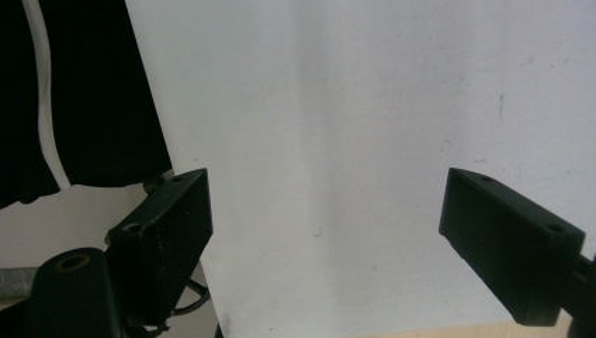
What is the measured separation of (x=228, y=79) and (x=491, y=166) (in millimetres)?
197

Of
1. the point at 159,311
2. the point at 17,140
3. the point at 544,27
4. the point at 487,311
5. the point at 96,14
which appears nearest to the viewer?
the point at 159,311

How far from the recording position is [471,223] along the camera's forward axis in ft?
0.290

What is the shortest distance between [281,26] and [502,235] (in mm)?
177

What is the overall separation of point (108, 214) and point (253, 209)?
0.967m

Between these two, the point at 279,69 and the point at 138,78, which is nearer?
the point at 279,69

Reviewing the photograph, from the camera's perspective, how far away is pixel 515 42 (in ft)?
0.643

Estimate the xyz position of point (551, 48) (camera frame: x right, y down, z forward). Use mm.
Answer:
(164, -77, 196)

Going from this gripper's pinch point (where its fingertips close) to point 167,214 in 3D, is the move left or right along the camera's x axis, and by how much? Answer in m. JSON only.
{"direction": "left", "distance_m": 0.040}

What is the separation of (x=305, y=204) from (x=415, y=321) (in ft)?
0.458

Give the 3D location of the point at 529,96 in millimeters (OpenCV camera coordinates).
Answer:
(156, -49, 205)

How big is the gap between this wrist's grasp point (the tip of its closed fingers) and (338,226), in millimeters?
131

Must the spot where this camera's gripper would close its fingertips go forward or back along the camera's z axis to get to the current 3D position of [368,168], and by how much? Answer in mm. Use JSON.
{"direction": "forward", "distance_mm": 111}

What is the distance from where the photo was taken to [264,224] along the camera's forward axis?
239 mm

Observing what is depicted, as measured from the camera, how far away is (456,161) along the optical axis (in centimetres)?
21.9

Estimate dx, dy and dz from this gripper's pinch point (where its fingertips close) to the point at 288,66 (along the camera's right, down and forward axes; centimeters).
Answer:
(-1.5, -7.5, 9.5)

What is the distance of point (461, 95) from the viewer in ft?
0.677

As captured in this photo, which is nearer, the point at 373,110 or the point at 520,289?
the point at 520,289

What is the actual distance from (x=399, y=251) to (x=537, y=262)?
7.13 inches

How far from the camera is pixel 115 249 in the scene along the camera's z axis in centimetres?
6.4

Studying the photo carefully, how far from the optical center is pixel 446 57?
20.1 cm

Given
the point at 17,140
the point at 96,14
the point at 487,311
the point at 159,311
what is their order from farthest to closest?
1. the point at 17,140
2. the point at 96,14
3. the point at 487,311
4. the point at 159,311

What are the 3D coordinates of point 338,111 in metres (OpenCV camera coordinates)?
(0.028, -0.039, 0.214)

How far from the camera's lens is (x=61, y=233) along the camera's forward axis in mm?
1033

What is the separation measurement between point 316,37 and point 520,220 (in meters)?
0.168

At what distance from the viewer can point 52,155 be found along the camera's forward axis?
0.323 metres

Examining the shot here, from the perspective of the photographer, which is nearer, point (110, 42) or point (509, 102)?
point (509, 102)
